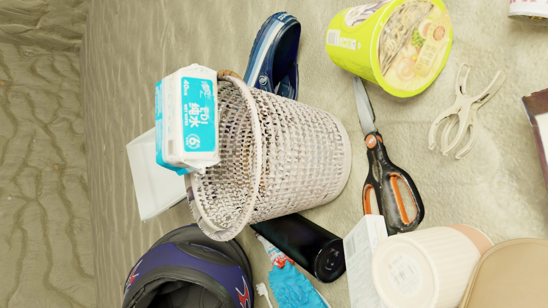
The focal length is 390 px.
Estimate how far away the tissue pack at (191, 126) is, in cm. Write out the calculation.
Opposite edges: (186, 66), (188, 172)
Real size across the line of sight ≈ 13.8 cm
Size in pixels = √((188 - 186)² + (172 - 66)²) = 106 px
Distance = focal length × real size / size in pixels = 390 × 13.8 / 106 = 50.8 cm
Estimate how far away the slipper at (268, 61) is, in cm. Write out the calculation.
Opposite edges: (280, 11), (281, 96)
Real size across the line of sight ≈ 14.5 cm
Size in pixels = √((281 - 280)² + (96 - 11)²) = 85 px
Distance = focal length × real size / size in pixels = 390 × 14.5 / 85 = 66.5 cm
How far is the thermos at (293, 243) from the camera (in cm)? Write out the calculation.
Opposite edges: (261, 221), (338, 278)
Real size across the line of sight ≈ 15.9 cm
Size in pixels = √((338 - 261)² + (278 - 221)²) = 96 px
Distance = focal length × real size / size in pixels = 390 × 15.9 / 96 = 64.6 cm
